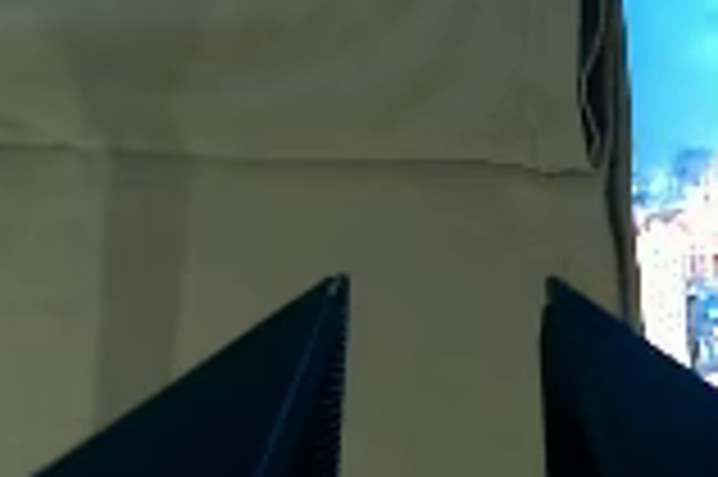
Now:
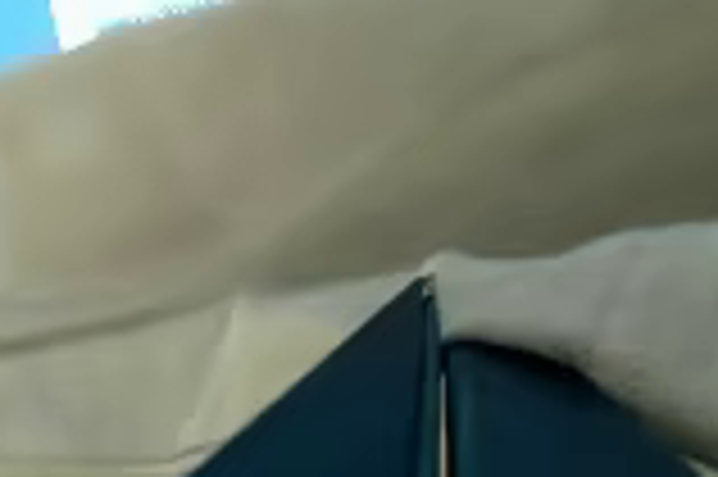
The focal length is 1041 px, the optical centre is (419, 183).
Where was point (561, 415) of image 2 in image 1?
on the gripper
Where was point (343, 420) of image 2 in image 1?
on the gripper
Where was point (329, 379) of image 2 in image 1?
on the gripper
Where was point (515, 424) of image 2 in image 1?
on the gripper
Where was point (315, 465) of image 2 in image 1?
on the gripper
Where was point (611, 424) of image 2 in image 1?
on the gripper
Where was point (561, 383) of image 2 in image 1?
on the gripper
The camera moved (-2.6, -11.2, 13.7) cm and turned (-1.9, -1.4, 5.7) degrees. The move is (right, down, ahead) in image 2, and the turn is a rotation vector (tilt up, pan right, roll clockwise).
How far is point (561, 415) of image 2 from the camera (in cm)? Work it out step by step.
Match in image 1: it moves with the camera, so can't triangulate
Estimated depth ≈ 11.6 cm
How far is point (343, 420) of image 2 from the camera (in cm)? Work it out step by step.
Match in image 1: it moves with the camera, so can't triangulate
Estimated depth ≈ 11.5 cm
